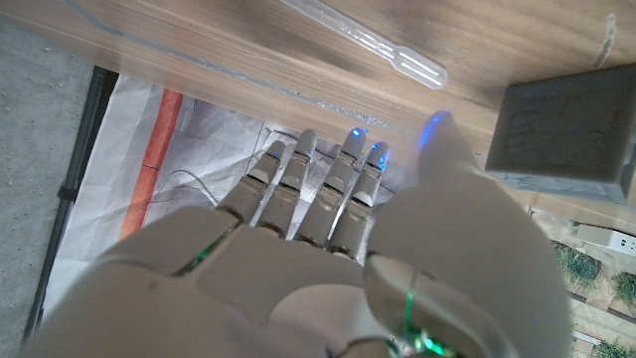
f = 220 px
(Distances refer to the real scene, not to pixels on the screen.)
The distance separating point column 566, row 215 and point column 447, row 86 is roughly 28.7 in.
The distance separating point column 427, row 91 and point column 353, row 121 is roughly 5.9 in.
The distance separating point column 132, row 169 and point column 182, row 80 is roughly 10.2 in.
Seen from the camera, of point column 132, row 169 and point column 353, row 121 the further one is point column 132, row 169.
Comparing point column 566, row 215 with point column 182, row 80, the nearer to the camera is point column 182, row 80.
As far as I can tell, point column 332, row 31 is 5.6 in from the camera.
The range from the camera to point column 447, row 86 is 6.5 in.
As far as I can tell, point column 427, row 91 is 7.1 in from the camera.
